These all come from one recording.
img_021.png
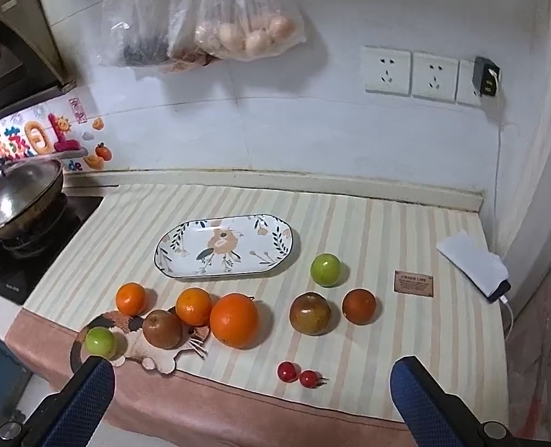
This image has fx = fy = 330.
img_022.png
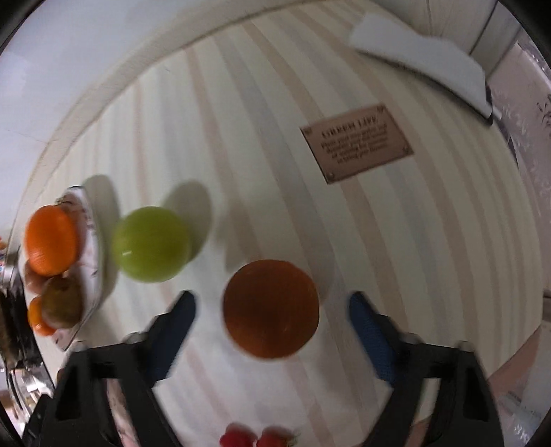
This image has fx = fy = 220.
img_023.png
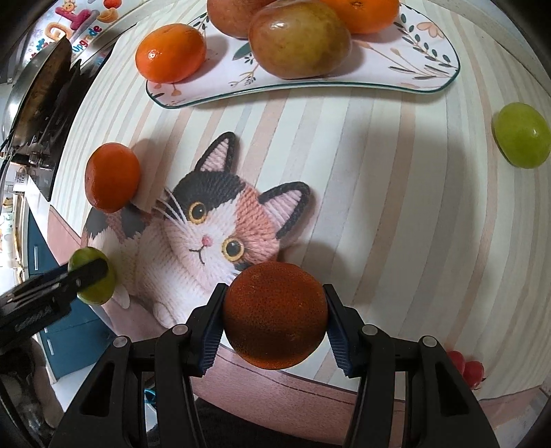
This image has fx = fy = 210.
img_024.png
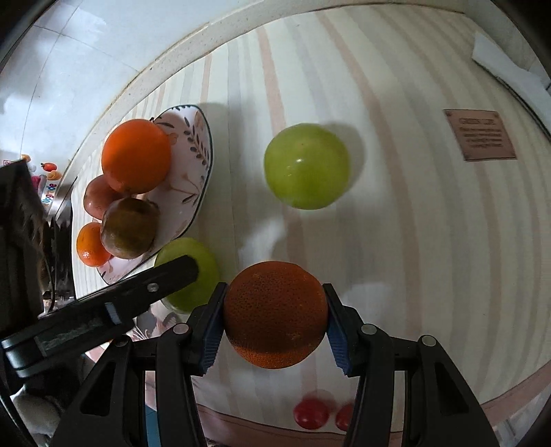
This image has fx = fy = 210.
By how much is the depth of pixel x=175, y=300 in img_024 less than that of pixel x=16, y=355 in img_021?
0.406 meters.

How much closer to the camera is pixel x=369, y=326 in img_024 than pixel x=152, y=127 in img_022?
0.110 meters.

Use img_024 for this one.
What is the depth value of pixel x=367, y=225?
0.135 meters.

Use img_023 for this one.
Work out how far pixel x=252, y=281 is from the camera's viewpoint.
0.092 meters.

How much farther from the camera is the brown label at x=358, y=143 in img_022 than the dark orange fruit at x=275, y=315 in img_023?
0.062 meters.

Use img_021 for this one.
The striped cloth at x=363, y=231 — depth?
0.660 meters.

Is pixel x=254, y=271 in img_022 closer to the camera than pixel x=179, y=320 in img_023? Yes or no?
Yes.

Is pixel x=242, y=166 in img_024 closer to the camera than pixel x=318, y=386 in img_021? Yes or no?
Yes.

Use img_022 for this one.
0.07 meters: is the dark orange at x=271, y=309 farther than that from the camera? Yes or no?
Yes.

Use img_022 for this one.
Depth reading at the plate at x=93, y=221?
0.151 meters.

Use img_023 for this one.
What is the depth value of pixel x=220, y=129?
0.144 meters.

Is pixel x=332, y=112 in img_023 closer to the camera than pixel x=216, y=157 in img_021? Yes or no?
Yes.

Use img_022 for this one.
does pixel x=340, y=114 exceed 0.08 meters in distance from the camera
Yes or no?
Yes.

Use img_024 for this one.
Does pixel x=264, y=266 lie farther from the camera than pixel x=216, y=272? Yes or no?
No.

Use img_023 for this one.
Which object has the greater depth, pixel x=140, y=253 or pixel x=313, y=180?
Pixel x=140, y=253.

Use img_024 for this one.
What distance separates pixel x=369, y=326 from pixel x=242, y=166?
0.155 meters.

